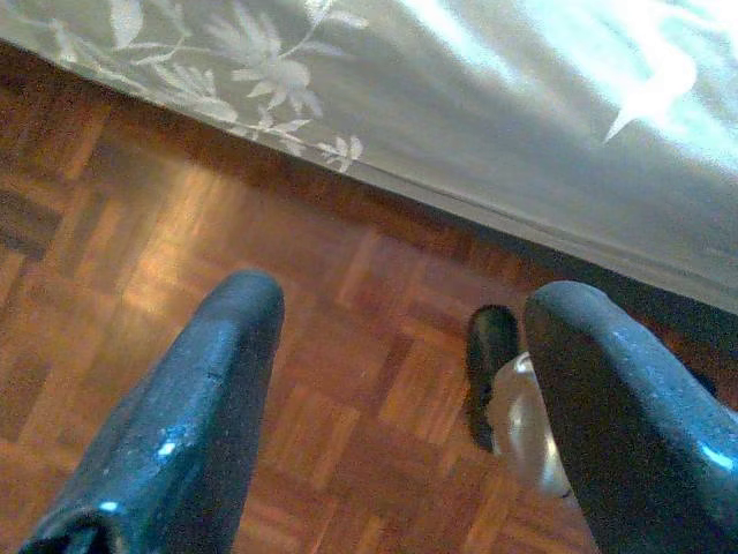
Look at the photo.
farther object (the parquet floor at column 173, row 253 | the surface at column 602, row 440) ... parquet floor at column 173, row 253
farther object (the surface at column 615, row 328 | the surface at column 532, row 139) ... surface at column 532, row 139
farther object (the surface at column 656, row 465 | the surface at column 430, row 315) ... surface at column 430, row 315
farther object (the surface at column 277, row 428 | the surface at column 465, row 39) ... surface at column 277, row 428
